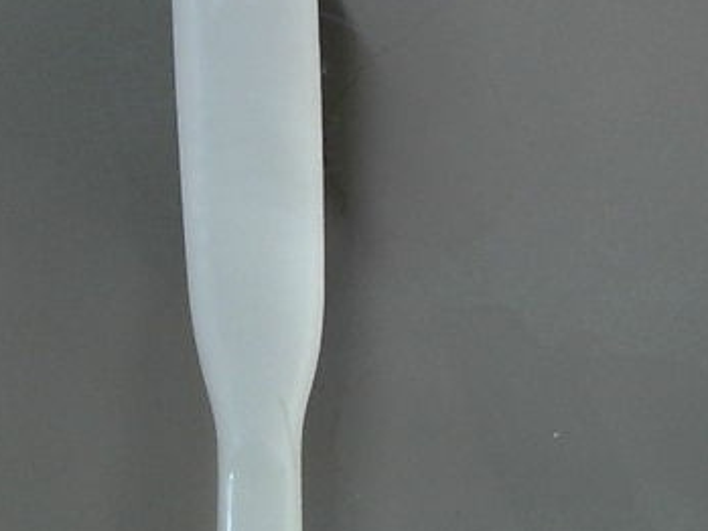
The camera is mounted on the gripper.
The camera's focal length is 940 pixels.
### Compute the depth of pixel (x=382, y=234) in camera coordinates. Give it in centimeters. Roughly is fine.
Maybe 31 cm.

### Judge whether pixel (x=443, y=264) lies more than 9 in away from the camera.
yes

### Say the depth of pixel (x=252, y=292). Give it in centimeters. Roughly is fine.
I'd say 26 cm.

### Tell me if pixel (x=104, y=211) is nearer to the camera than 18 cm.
no

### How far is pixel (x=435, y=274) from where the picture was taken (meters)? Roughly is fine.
Around 0.31 m.

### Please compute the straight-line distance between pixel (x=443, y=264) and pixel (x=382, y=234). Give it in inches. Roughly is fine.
I get 1 in.

